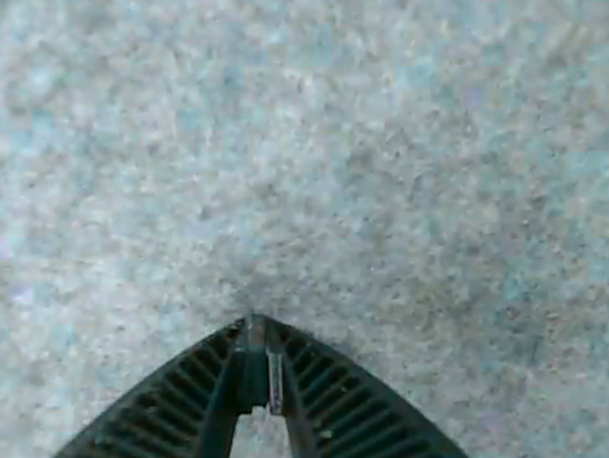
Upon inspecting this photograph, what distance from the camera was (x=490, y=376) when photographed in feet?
0.41

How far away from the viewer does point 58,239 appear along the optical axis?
0.364 feet

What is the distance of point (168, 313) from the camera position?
0.12 meters

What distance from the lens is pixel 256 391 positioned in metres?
0.11

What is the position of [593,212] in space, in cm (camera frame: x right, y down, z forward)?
(5.3, -0.3, 11.4)

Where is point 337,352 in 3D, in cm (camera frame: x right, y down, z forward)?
(0.6, 2.2, 10.8)

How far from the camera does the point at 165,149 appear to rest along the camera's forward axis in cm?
10.7

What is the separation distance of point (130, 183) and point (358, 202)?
41mm

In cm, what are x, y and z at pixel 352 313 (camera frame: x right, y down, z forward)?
(0.9, 1.6, 11.8)

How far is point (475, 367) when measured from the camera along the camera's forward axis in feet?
0.40

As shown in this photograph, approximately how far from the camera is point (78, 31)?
0.329 ft

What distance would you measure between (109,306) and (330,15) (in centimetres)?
6.6

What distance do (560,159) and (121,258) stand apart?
0.268 ft

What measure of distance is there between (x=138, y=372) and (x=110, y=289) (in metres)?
0.02

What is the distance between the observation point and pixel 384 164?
0.11 metres

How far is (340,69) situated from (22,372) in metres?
0.08

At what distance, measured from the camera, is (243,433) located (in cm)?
12.6

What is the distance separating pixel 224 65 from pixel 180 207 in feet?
0.09
